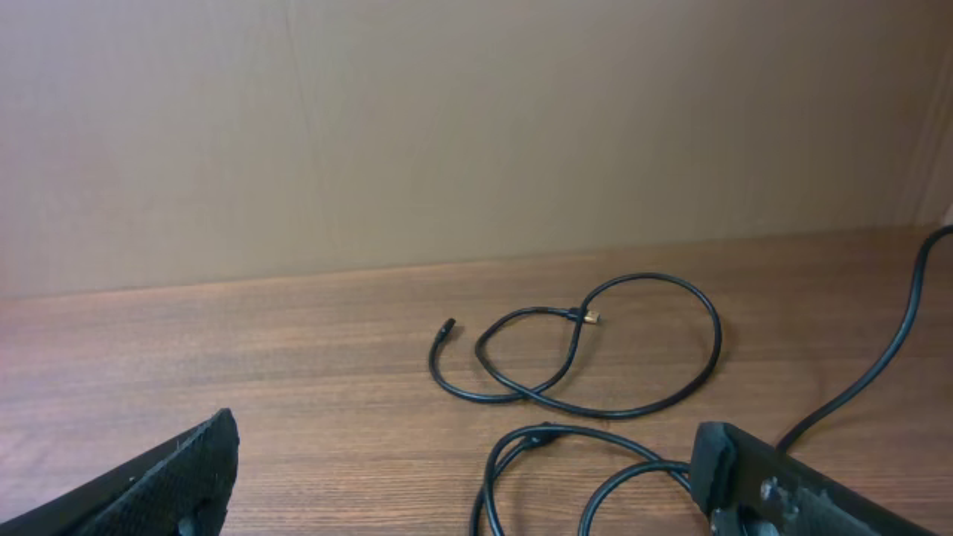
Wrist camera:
| the coil near (587,434) sideways correction (centimeters; use signs: + is right) | 8 |
| axial distance tip to the coil near (587,434) (centimeters) | 19 |
